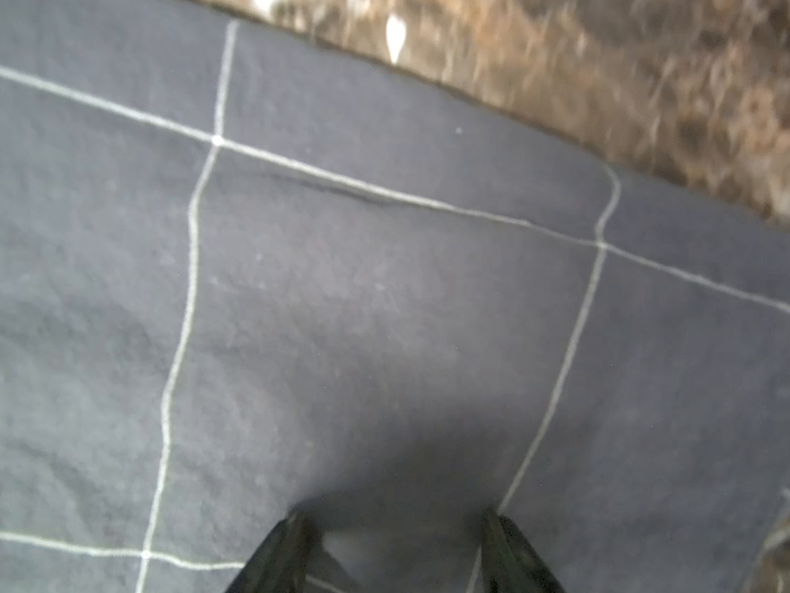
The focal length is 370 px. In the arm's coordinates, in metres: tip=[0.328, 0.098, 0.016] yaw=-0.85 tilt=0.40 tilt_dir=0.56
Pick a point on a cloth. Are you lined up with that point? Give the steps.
Cloth: at (248, 283)
Spot straight below the gripper: (391, 524)
Offset right in the picture: about -0.036 m
Offset up in the picture: about 0.059 m
Picture right, in the arm's axes = (cos(yaw), sin(yaw)) = (cos(-0.85), sin(-0.85)) = (0.660, -0.751)
Picture up, in the arm's axes = (-sin(yaw), cos(yaw)) = (0.751, 0.660)
Move = offset right * picture right + offset up * picture up = -0.036 * (0.660, -0.751) + 0.059 * (0.751, 0.660) = (0.021, 0.066) m
New position = tip + move = (0.328, 0.098) + (0.021, 0.066) = (0.349, 0.164) m
Length of the move = sqrt(0.021^2 + 0.066^2) = 0.069 m
Lined up (within 0.02 m)? 0.069 >= 0.02, so no
